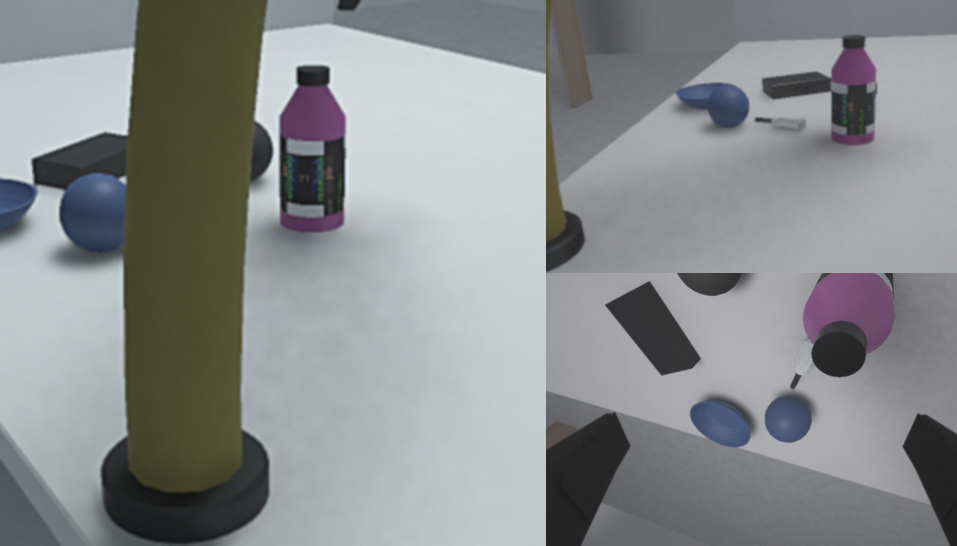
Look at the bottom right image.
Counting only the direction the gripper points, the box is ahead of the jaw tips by 25.4 cm.
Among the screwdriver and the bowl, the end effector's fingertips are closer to the screwdriver.
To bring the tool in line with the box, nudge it left.
